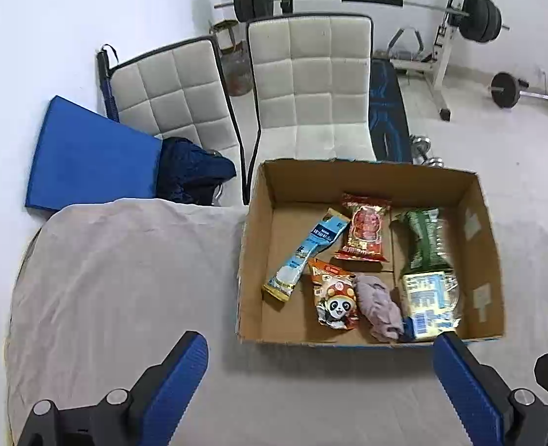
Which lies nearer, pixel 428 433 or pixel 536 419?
pixel 536 419

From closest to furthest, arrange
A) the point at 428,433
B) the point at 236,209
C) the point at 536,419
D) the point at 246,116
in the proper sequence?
the point at 536,419, the point at 428,433, the point at 236,209, the point at 246,116

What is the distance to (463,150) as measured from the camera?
1.451 meters

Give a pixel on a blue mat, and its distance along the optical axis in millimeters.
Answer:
[86,160], 689 millimeters

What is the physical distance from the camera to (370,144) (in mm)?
985

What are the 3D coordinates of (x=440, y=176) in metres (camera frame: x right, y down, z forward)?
(0.248, -0.074, 0.402)

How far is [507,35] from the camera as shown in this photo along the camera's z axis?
4.391 feet

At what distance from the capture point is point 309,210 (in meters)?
0.505

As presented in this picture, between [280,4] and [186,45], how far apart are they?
0.940 m

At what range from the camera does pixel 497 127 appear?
152.6cm

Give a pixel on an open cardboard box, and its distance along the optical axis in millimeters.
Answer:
(255, 258), 414 millimeters

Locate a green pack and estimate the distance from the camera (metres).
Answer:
[424, 239], 0.398 metres

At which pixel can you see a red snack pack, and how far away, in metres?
[366,234], 0.444 metres

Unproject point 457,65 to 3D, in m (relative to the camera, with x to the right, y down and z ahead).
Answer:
(1.308, -1.222, 1.718)

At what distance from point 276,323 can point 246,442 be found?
0.185 m

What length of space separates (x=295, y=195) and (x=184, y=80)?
629 mm

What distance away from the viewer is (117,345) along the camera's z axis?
16.93 inches

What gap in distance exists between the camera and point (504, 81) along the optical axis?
1.484 metres

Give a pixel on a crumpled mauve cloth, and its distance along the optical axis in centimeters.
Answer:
(380, 308), 36.2 centimeters

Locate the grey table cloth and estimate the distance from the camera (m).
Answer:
(120, 298), 0.473 m

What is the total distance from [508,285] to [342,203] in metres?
0.328

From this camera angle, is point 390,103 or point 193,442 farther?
point 390,103

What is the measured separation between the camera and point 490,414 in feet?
0.180
